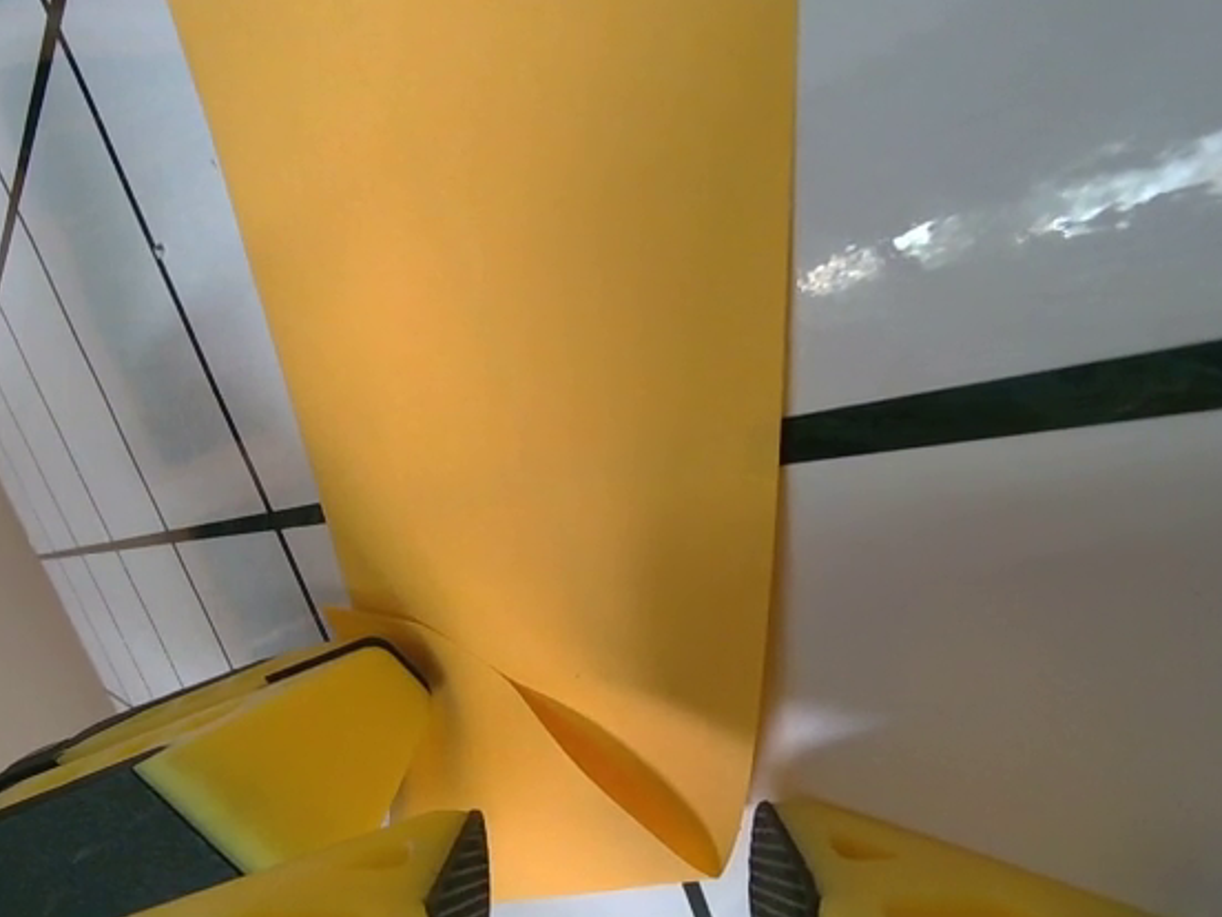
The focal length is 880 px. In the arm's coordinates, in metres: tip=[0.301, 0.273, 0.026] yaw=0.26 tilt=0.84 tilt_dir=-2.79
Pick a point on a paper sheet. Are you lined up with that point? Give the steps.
Paper sheet: at (510, 198)
Going straight down, the gripper lands at: (708, 783)
Error right in the image ~ -0.027 m
Error up in the image ~ 0.062 m
Image right, in the arm's axes = (cos(yaw), sin(yaw)) = (cos(0.26), sin(0.26)) = (0.966, 0.257)
Image up, in the arm's axes = (-sin(yaw), cos(yaw)) = (-0.257, 0.966)
Move = error right * image right + error up * image up = -0.027 * (0.966, 0.257) + 0.062 * (-0.257, 0.966) = (-0.042, 0.053) m
Target = tip + move = (0.301, 0.273) + (-0.042, 0.053) = (0.259, 0.326) m
Distance to move = sqrt((-0.042)**2 + 0.053**2) = 0.068 m
Lined up (within 0.02 m)? 0.068 >= 0.02, so no
